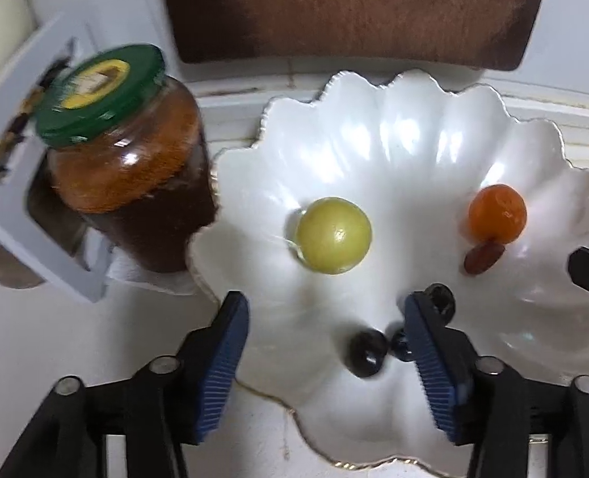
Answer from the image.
Question: The point at x=580, y=305 — depth?
Answer: 6.8 inches

Question: The point at x=366, y=115 — depth?
Answer: 10.2 inches

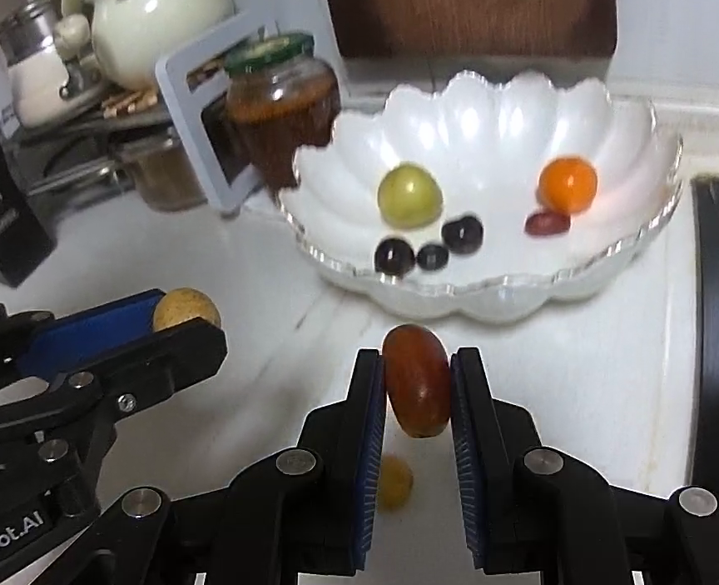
Question: The point at x=590, y=32 — depth?
Answer: 13.2 inches

Question: The point at x=165, y=22 — depth?
Answer: 16.2 inches

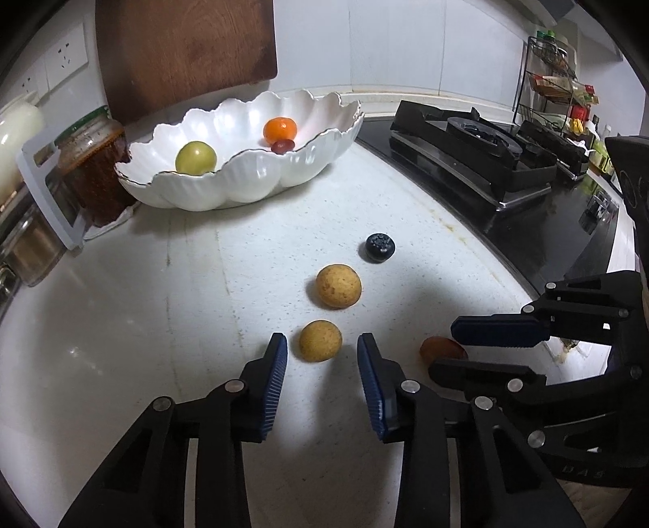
Question: The point at x=213, y=240 — depth?
Answer: 7.7 inches

Question: The point at x=196, y=326 — depth?
Answer: 5.7 inches

